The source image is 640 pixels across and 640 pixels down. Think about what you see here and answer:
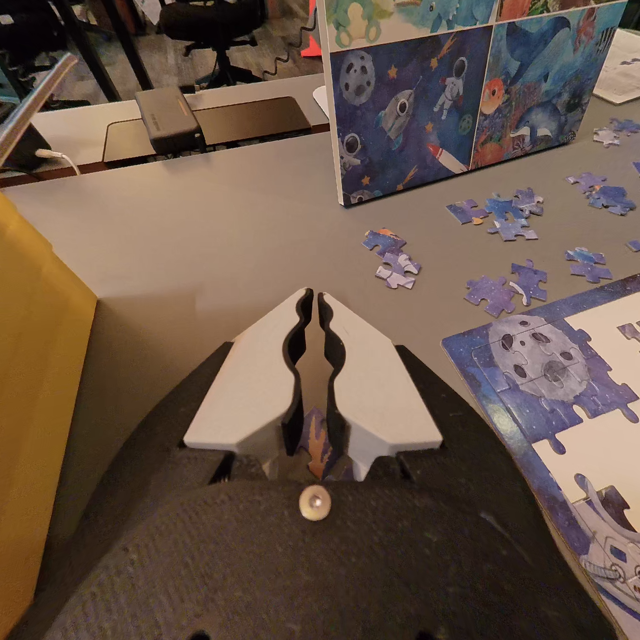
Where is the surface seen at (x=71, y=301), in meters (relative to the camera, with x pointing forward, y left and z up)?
(0.182, 0.168, 0.012)

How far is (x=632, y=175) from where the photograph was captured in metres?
0.287

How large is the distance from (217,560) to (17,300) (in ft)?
0.580

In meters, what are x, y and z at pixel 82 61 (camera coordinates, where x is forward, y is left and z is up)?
(2.319, 2.054, 2.236)

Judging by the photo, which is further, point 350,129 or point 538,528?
point 350,129

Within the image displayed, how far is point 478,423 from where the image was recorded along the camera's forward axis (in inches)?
2.72

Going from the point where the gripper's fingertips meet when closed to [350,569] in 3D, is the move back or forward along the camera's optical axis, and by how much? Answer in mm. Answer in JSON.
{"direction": "back", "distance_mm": 110}

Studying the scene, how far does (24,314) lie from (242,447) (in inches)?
6.39

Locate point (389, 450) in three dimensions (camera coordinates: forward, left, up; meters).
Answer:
(0.064, -0.016, -0.031)

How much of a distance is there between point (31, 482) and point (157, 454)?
0.448 ft

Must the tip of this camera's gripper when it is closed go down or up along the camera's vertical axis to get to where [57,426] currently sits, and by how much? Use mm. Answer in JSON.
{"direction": "down", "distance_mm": 76}

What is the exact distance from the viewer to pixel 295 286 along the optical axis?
0.220m

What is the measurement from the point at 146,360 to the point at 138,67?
1898 millimetres

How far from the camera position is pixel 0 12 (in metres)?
1.138

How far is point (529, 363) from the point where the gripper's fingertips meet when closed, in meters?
0.152

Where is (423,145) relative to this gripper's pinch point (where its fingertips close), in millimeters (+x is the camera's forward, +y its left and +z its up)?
(105, -99, 153)

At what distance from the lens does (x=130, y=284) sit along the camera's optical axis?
0.223 meters

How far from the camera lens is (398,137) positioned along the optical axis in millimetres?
245

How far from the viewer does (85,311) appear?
19.5 cm

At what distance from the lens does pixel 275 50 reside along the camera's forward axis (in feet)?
7.952

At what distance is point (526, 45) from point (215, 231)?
32.8 cm

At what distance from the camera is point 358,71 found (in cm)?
20.7

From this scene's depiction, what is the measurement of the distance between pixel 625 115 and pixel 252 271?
522 mm

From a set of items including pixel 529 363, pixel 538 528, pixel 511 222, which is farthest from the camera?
pixel 511 222

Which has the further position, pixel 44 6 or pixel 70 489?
pixel 44 6

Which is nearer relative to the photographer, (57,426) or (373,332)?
(373,332)

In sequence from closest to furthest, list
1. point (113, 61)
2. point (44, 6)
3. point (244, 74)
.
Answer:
point (44, 6), point (244, 74), point (113, 61)
